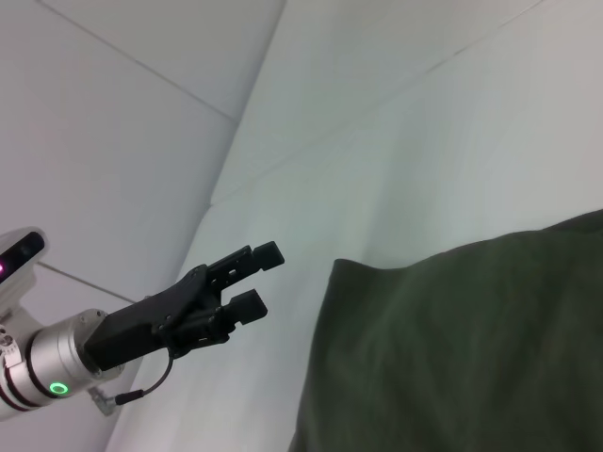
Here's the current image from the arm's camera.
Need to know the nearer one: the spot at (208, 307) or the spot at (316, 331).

spot at (316, 331)

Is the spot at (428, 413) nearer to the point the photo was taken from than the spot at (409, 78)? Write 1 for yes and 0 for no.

1

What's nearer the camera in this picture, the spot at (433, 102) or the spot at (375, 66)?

spot at (433, 102)

